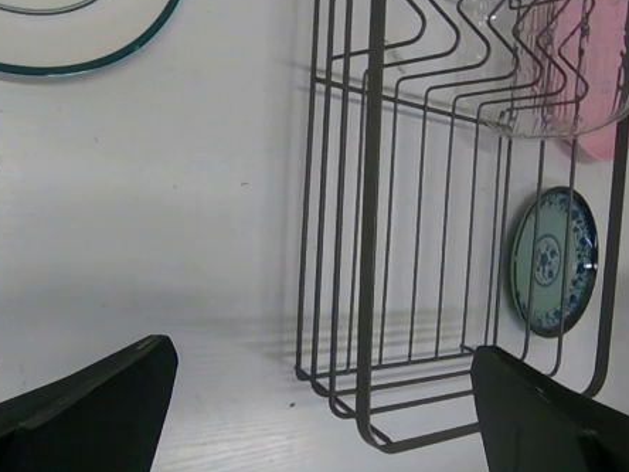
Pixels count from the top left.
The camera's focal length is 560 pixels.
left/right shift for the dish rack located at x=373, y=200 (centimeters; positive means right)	+2.0
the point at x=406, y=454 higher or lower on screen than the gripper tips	lower
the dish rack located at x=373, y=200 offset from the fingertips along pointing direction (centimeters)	12.7
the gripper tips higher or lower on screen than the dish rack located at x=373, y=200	lower
